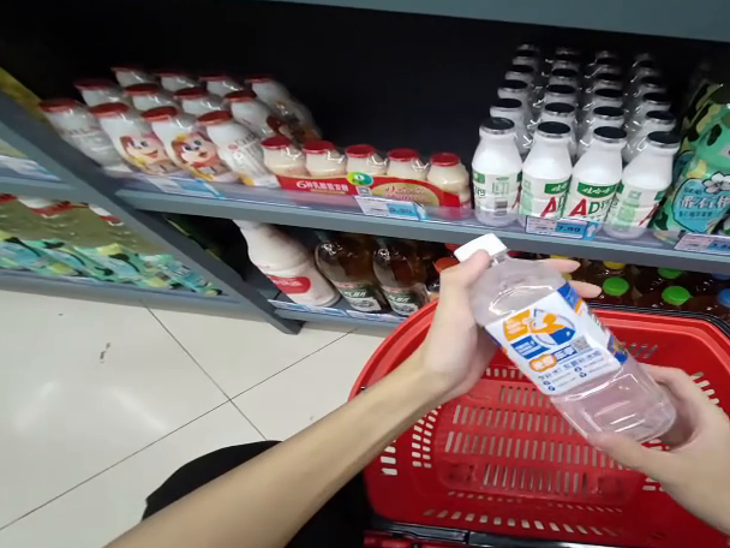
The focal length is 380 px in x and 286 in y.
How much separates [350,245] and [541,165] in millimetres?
378

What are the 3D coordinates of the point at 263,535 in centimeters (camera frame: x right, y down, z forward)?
(-5.6, 19.7, 24.0)

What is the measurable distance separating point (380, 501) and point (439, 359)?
30.1cm

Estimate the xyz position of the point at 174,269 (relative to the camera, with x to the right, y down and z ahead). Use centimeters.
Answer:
(-31.4, -0.4, 88.5)

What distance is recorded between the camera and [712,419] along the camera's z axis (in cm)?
17.4

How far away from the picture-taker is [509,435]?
2.128ft

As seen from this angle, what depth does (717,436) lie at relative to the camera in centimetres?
16.6

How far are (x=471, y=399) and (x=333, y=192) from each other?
53.2cm

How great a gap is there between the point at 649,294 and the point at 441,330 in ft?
1.745

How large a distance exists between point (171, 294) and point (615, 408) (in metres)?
0.975

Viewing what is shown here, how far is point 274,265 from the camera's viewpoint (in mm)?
744

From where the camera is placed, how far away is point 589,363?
186 millimetres

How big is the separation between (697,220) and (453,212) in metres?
0.267

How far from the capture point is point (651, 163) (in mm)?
297

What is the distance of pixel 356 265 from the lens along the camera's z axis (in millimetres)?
687

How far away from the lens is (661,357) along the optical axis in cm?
43.7

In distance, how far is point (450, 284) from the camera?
21.3 centimetres

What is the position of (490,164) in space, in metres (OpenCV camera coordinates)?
(0.115, -0.140, 0.363)
